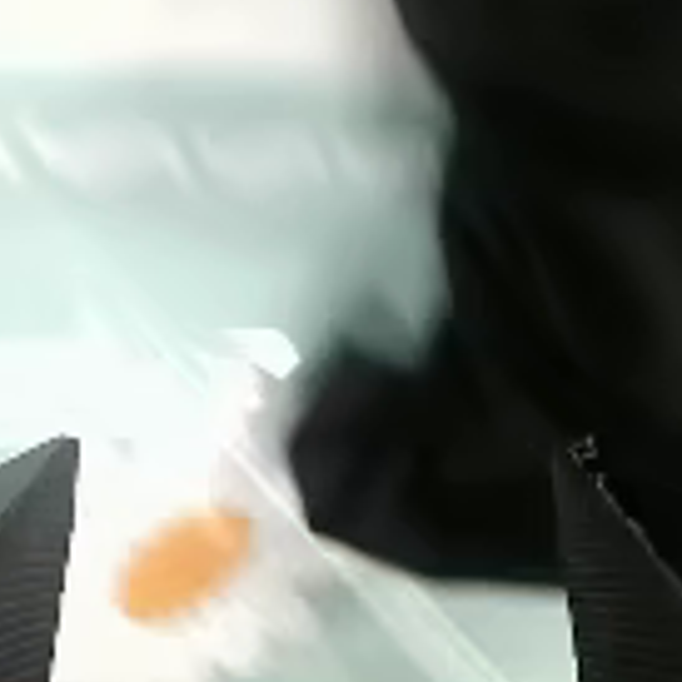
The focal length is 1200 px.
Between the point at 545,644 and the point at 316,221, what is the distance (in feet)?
0.778

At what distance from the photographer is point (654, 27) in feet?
0.962

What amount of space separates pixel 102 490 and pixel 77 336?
0.043 meters

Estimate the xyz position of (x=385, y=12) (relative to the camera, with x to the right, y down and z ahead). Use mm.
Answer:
(9, -68, 245)

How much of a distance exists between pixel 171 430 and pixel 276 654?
10.0cm

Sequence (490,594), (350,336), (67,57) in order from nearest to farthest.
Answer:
(67,57)
(350,336)
(490,594)

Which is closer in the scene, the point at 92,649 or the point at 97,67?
the point at 97,67

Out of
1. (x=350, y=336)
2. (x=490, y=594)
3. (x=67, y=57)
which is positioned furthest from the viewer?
(x=490, y=594)

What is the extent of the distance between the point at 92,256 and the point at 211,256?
2.8 cm

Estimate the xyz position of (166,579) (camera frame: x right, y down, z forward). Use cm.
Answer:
(-4.3, 5.9, 29.5)

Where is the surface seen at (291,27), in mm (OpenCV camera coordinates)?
(-10, -62, 233)

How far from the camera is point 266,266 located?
26.1 cm

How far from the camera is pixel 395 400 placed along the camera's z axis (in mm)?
312

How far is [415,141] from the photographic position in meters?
0.269

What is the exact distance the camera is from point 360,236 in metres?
0.274

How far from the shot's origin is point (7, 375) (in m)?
0.235

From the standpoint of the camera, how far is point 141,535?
0.281 meters

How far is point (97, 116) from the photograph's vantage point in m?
0.218

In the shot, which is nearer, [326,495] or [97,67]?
[97,67]

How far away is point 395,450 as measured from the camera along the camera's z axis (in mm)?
323

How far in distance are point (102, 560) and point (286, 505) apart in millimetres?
52

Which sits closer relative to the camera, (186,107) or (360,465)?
(186,107)
